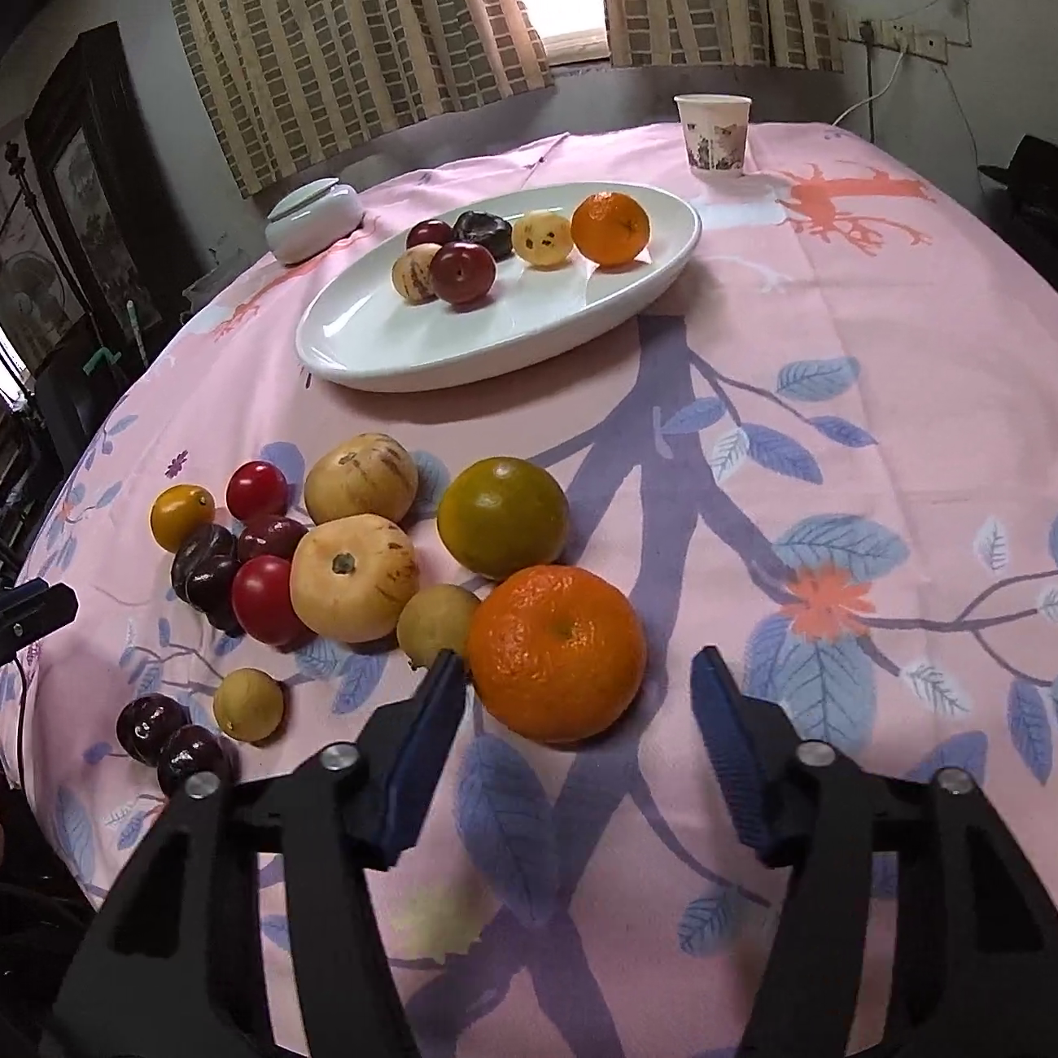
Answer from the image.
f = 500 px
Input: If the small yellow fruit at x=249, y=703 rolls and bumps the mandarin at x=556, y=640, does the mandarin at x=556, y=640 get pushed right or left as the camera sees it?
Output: right
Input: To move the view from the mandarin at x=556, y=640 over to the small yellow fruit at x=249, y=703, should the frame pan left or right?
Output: left
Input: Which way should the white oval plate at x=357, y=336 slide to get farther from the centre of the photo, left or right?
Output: left
